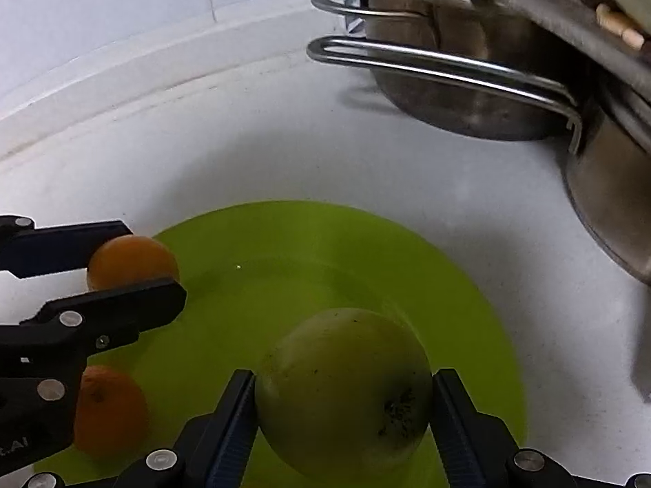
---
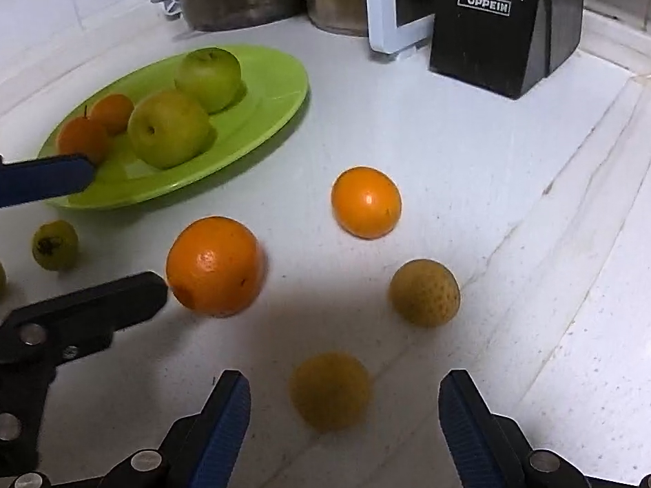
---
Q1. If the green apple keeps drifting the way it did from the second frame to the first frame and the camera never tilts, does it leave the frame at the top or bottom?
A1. Bottom

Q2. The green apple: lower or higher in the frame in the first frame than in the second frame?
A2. Lower

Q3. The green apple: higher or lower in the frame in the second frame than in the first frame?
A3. Higher

